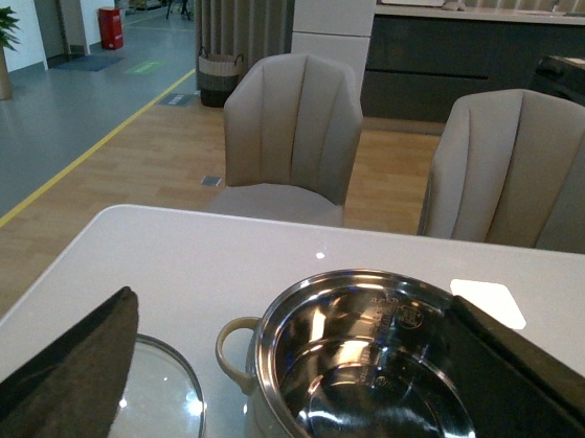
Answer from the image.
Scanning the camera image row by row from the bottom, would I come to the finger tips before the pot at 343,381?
No.

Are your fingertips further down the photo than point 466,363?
No.

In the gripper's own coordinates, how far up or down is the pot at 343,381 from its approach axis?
Down by 30.6 cm.

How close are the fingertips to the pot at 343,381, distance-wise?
38.9 cm.

